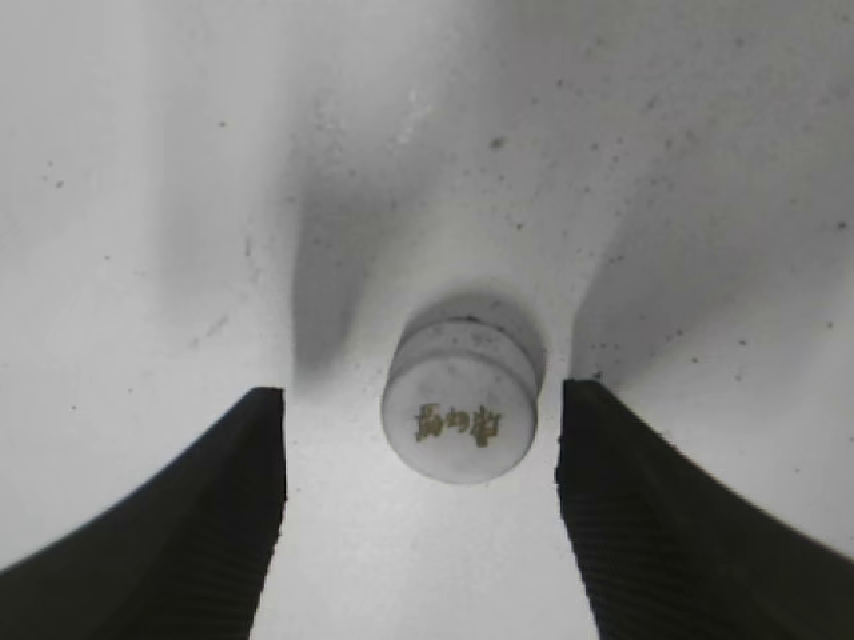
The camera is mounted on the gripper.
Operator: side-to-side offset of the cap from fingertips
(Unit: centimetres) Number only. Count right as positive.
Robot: 0.6
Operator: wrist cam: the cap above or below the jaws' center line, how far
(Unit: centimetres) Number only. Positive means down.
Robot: -1.0
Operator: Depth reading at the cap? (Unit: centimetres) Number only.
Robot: 11.2
